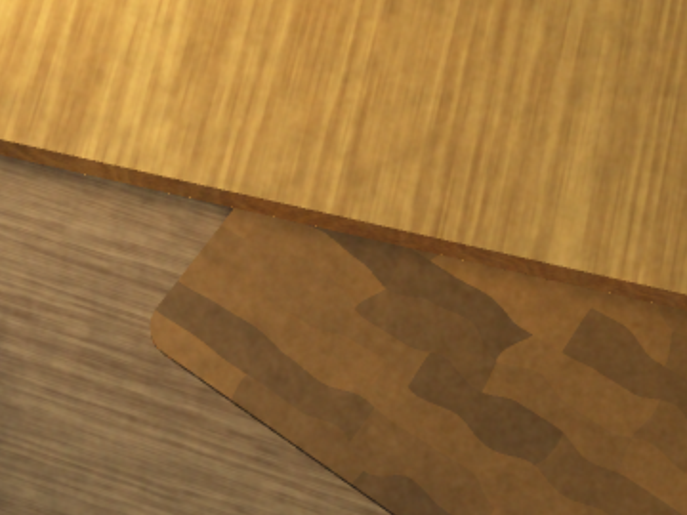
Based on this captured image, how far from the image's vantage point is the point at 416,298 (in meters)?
0.502

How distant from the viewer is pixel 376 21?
517 millimetres

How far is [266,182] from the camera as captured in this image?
1.637ft

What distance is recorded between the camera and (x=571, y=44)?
0.518 meters

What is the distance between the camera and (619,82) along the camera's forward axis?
1.689 ft

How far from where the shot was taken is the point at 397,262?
506 mm

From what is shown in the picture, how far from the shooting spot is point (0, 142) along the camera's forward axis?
1.644ft

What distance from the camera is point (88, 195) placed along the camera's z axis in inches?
20.10

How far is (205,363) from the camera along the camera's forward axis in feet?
1.617
